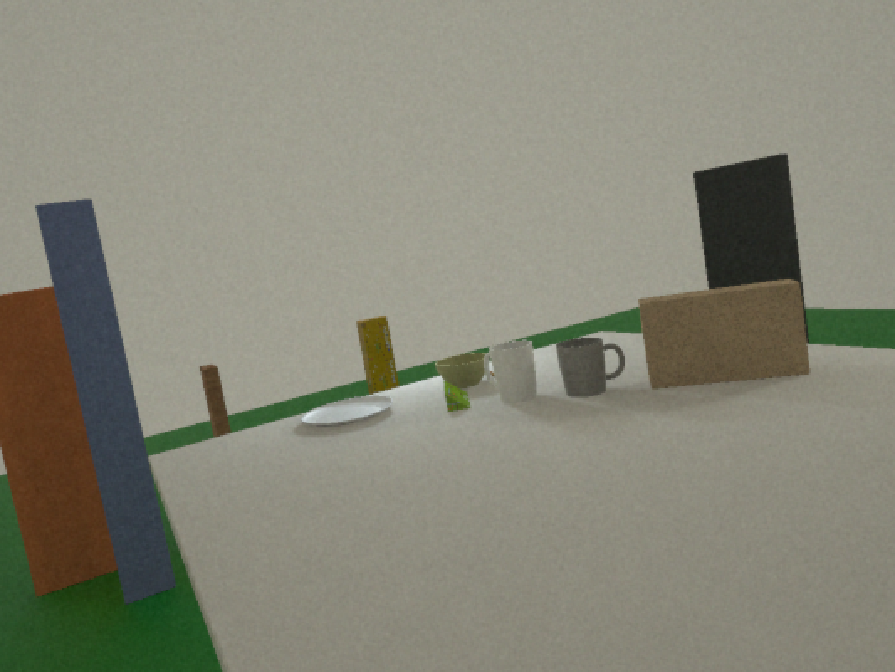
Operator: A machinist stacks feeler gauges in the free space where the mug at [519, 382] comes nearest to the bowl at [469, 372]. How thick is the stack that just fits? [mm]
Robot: 72
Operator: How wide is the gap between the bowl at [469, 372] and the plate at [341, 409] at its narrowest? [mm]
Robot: 115
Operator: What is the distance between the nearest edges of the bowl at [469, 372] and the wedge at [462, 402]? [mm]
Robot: 27
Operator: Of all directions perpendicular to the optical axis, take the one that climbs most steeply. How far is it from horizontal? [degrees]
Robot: 82
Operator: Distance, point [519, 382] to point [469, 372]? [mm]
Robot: 174
